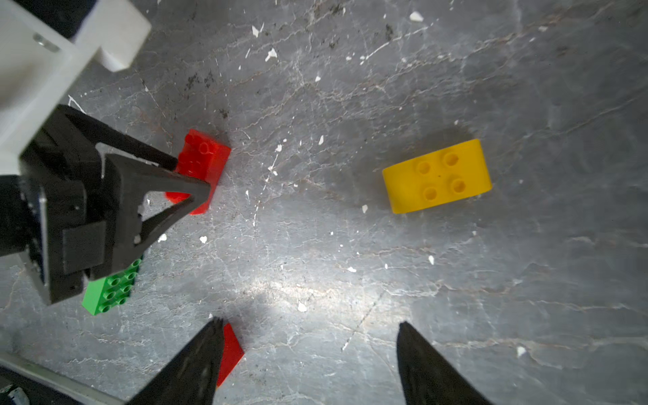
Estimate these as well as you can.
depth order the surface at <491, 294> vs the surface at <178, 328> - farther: the surface at <178, 328>
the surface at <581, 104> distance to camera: 5.5 inches
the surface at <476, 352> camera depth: 6.5 inches
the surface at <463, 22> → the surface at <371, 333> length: 8.7 inches
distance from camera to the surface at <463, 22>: 6.0 inches
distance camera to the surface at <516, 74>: 5.8 inches
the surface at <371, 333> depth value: 7.2 inches
